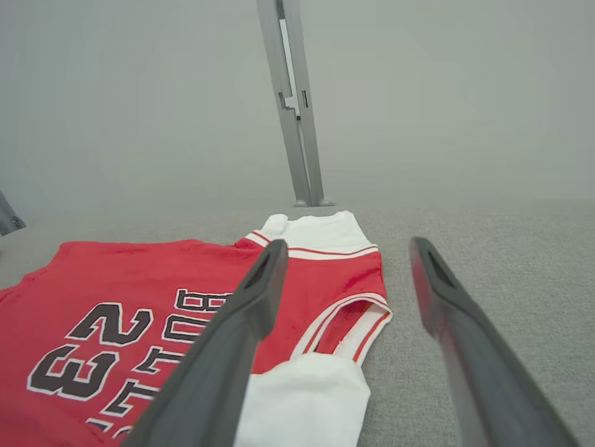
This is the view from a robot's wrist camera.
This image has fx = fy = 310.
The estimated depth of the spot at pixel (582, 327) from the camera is 212 mm.
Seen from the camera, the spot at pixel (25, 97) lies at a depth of 859 mm.
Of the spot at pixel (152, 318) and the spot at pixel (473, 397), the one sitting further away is the spot at pixel (152, 318).
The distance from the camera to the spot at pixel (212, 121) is 763 mm.
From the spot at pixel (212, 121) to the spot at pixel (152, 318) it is 571 mm.
